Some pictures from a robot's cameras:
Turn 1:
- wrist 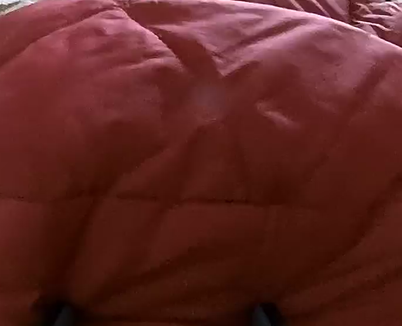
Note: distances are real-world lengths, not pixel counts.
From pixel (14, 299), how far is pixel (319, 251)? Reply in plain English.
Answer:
Approximately 9.5 centimetres.
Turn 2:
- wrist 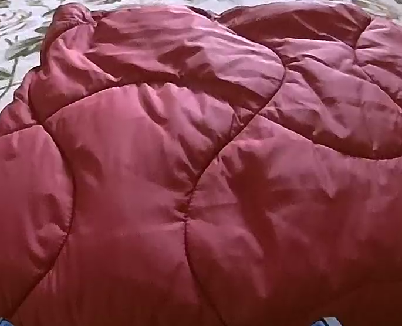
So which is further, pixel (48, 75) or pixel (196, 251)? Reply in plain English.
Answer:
It would be pixel (48, 75).
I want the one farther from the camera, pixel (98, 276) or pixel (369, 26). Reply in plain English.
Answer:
Pixel (369, 26), I'd say.
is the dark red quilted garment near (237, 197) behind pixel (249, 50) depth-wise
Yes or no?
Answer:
no
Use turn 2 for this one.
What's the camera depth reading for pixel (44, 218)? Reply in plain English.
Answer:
17.5 centimetres or so.
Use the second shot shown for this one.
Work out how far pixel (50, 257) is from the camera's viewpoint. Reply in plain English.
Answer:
About 16.4 centimetres.
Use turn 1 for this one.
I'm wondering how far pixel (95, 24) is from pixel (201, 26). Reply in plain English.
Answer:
roughly 3.4 centimetres
